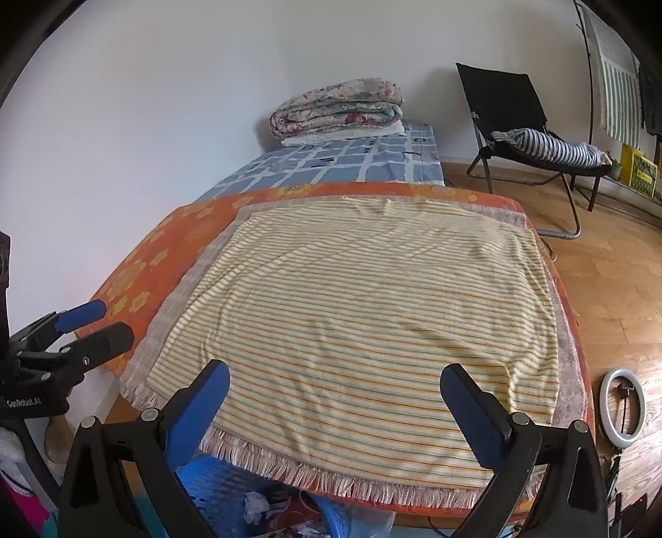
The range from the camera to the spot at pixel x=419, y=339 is 27.2 centimeters.
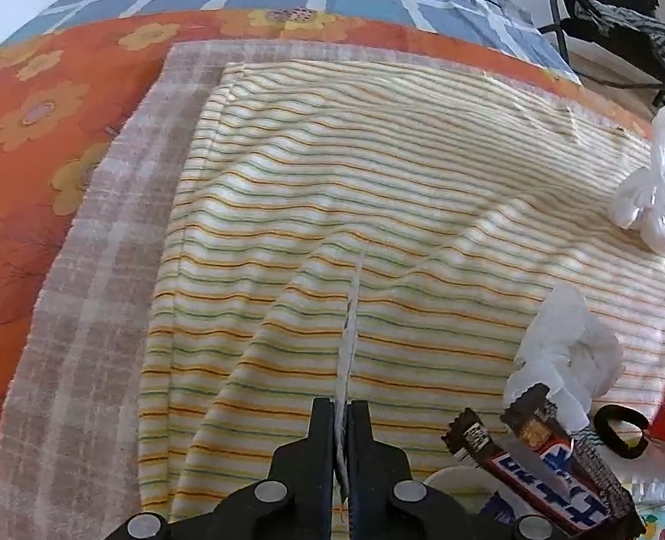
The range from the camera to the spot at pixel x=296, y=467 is 8.5 centimeters.
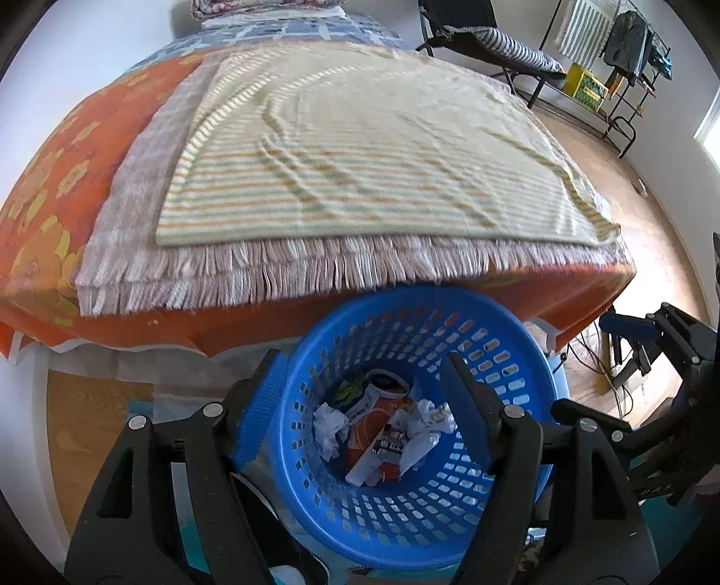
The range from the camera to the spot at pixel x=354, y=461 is 34.6 centimeters.
